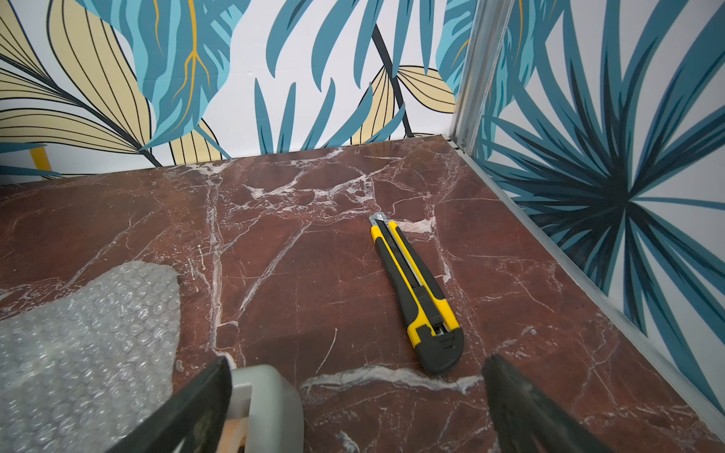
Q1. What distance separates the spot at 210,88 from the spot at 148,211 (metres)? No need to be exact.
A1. about 0.18 m

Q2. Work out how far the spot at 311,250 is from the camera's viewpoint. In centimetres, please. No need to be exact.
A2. about 27 cm

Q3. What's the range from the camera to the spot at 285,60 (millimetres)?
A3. about 370 mm

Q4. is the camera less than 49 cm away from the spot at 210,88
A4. yes

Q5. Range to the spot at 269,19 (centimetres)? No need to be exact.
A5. about 34 cm

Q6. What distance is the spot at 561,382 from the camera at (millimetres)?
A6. about 180 mm

